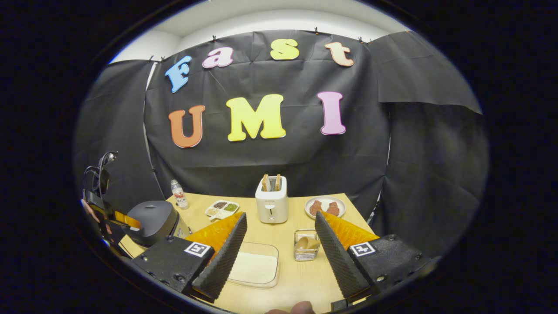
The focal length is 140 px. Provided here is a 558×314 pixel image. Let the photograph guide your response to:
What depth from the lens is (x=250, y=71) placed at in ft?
2.445

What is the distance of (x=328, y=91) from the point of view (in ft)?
2.540

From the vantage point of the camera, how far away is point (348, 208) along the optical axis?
0.585 metres

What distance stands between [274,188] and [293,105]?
56.8cm

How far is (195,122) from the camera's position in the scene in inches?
30.81

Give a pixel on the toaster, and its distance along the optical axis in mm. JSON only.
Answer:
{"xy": [271, 204], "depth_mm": 512}

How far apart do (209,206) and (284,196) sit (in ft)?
1.468

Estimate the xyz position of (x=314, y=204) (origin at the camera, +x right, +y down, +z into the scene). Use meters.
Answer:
(0.171, 0.251, 0.645)

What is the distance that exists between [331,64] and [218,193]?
1325 millimetres

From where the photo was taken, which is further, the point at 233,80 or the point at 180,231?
the point at 233,80

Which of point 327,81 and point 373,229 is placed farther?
point 373,229

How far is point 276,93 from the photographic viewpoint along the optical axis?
2.600 feet

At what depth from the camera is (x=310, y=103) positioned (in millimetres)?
796

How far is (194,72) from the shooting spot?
67.9 cm

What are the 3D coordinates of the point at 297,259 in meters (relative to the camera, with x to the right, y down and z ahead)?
(0.054, 0.347, 0.323)

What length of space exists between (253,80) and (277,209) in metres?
0.852

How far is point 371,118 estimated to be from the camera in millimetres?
781

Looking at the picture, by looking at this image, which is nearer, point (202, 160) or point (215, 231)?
point (215, 231)
